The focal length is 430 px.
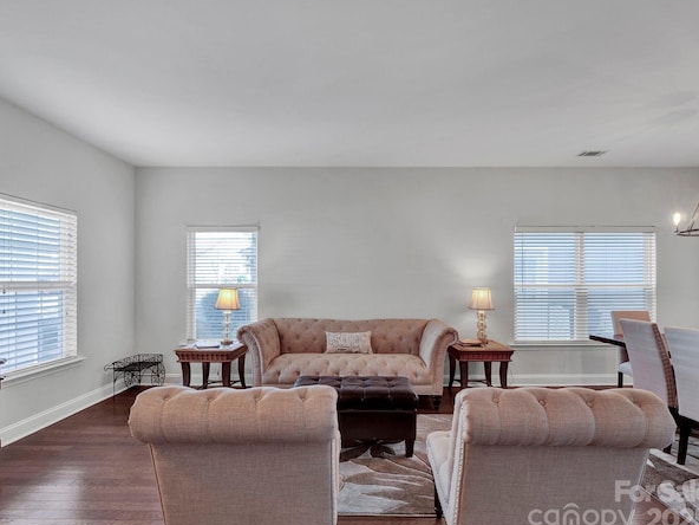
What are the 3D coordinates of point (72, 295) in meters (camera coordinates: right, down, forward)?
(-2.78, 0.33, 4.41)

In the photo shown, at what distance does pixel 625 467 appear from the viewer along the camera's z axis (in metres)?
1.64

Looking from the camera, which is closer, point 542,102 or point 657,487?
point 657,487

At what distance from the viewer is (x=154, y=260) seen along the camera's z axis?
5499 millimetres

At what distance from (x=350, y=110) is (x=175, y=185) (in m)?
2.95

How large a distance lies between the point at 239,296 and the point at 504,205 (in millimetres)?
3549

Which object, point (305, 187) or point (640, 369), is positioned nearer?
point (640, 369)

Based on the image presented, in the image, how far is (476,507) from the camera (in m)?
1.69

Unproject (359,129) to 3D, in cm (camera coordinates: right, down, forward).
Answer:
(10, -124, 404)

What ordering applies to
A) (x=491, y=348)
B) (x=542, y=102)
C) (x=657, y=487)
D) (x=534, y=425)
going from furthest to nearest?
(x=491, y=348), (x=542, y=102), (x=657, y=487), (x=534, y=425)

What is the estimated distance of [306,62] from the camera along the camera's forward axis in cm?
279

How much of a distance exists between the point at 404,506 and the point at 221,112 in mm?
3251

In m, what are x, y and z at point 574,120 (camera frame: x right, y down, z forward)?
(1.97, -1.24, 3.74)

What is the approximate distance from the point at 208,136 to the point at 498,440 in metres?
3.87

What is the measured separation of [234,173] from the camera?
5.50m

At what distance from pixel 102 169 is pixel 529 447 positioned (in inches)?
198

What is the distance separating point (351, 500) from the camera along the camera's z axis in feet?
8.45

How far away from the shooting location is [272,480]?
1746mm

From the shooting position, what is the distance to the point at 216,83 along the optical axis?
3.11 m

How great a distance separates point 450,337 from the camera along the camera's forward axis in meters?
4.34

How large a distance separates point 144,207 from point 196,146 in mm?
1421

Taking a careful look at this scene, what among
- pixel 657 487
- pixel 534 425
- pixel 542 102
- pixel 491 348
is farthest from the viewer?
pixel 491 348

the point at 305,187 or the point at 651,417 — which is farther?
the point at 305,187
